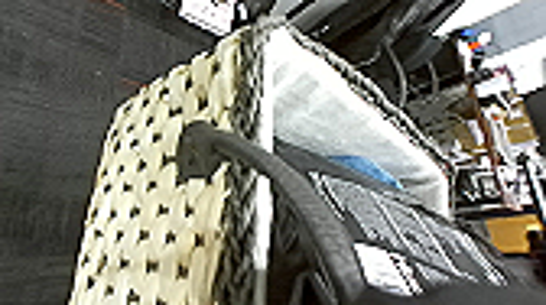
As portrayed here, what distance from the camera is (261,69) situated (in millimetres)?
155

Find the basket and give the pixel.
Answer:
(164, 212)

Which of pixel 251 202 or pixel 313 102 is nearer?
pixel 251 202

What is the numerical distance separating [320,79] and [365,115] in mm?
69

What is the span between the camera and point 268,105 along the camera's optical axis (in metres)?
0.15

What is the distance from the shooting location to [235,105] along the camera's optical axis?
15.0 centimetres

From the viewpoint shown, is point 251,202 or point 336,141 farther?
point 336,141

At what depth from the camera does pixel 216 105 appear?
0.513 feet

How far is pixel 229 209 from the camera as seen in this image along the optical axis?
0.13 m

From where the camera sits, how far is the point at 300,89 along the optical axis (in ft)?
0.69

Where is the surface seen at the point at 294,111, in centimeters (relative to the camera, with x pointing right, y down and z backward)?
(2.0, -4.0, -23.7)

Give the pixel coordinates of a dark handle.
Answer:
(287, 176)

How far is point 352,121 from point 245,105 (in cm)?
13.7

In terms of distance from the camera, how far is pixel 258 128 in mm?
148

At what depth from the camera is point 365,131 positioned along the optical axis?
0.27 m

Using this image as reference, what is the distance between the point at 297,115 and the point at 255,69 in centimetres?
9.5

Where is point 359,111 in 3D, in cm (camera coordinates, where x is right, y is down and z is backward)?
(7.6, -4.1, -24.4)
